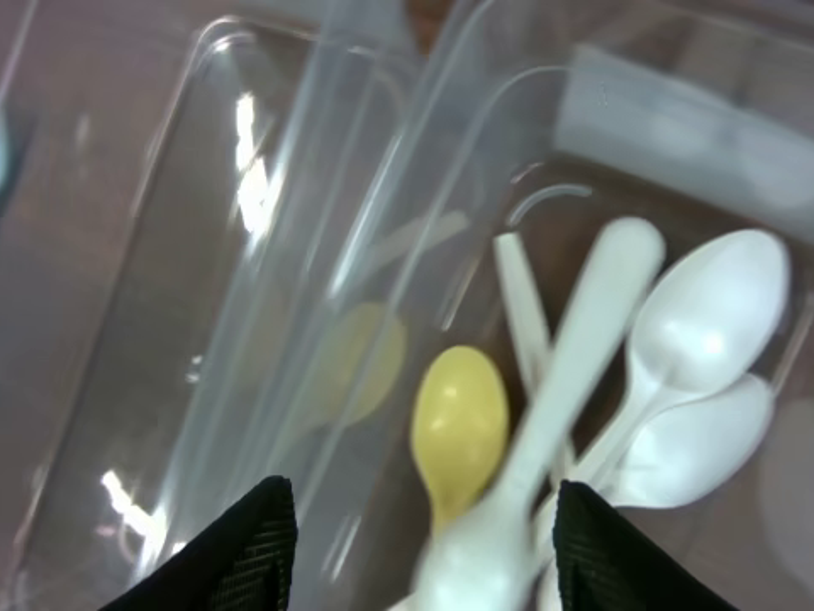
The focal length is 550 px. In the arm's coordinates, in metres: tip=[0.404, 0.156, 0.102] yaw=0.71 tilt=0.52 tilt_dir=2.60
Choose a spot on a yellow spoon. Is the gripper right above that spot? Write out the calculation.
Yellow spoon: at (460, 408)
Spot straight below the gripper: (474, 422)
Offset right in the image ~ -0.005 m
Offset up in the image ~ 0.005 m
Image right, in the arm's axes = (cos(yaw), sin(yaw)) = (cos(0.71), sin(0.71)) = (0.758, 0.652)
Image up, in the arm's axes = (-sin(yaw), cos(yaw)) = (-0.652, 0.758)
Move = offset right * image right + offset up * image up = -0.005 * (0.758, 0.652) + 0.005 * (-0.652, 0.758) = (-0.007, 0.001) m
Target = tip + move = (0.404, 0.156) + (-0.007, 0.001) = (0.397, 0.157) m
Distance to move = sqrt((-0.007)**2 + 0.001**2) = 0.007 m
Lined up (within 0.02 m)? 0.007 < 0.02, so yes
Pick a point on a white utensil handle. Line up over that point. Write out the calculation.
White utensil handle: at (623, 263)
Spot straight below the gripper: (474, 422)
Offset right in the image ~ 0.050 m
Offset up in the image ~ 0.056 m
Image right, in the arm's axes = (cos(yaw), sin(yaw)) = (cos(0.71), sin(0.71)) = (0.758, 0.652)
Image up, in the arm's axes = (-sin(yaw), cos(yaw)) = (-0.652, 0.758)
Move = offset right * image right + offset up * image up = 0.050 * (0.758, 0.652) + 0.056 * (-0.652, 0.758) = (0.001, 0.075) m
Target = tip + move = (0.404, 0.156) + (0.001, 0.075) = (0.405, 0.231) m
Distance to move = sqrt(0.001**2 + 0.075**2) = 0.075 m
Lined up to begin with (within 0.02 m)? 0.075 >= 0.02, so no
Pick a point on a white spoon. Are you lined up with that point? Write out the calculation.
White spoon: at (475, 574)
Spot straight below the gripper: (474, 422)
Offset right in the image ~ 0.000 m
Offset up in the image ~ -0.050 m
Image right, in the arm's axes = (cos(yaw), sin(yaw)) = (cos(0.71), sin(0.71)) = (0.758, 0.652)
Image up, in the arm's axes = (-sin(yaw), cos(yaw)) = (-0.652, 0.758)
Move = offset right * image right + offset up * image up = 0.000 * (0.758, 0.652) + (-0.050) * (-0.652, 0.758) = (0.033, -0.038) m
Target = tip + move = (0.404, 0.156) + (0.033, -0.038) = (0.437, 0.118) m
Distance to move = sqrt(0.033**2 + (-0.038)**2) = 0.050 m
Lined up (within 0.02 m)? 0.050 >= 0.02, so no
